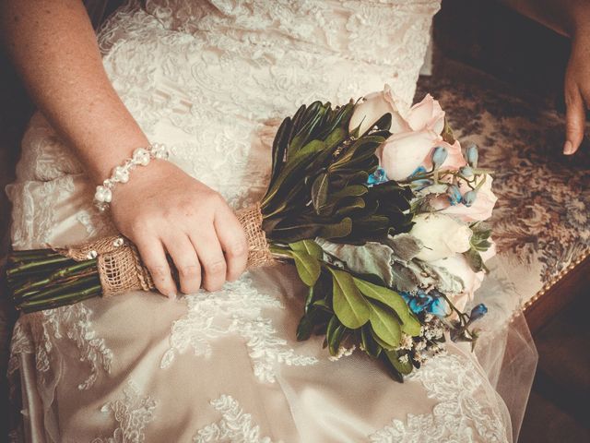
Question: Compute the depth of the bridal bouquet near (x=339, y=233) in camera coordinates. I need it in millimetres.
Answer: It's roughly 515 mm from the lens.

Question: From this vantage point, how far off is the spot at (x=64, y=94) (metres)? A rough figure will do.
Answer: The camera is 0.56 m from the spot at (x=64, y=94).

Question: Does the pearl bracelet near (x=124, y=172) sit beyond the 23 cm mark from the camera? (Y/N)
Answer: Y

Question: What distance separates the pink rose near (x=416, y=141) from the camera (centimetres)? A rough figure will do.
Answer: 51 cm, roughly.

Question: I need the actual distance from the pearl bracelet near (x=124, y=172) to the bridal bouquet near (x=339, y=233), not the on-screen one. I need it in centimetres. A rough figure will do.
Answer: It comes to 18 cm.

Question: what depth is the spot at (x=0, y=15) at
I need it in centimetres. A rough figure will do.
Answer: Roughly 56 cm from the viewpoint.

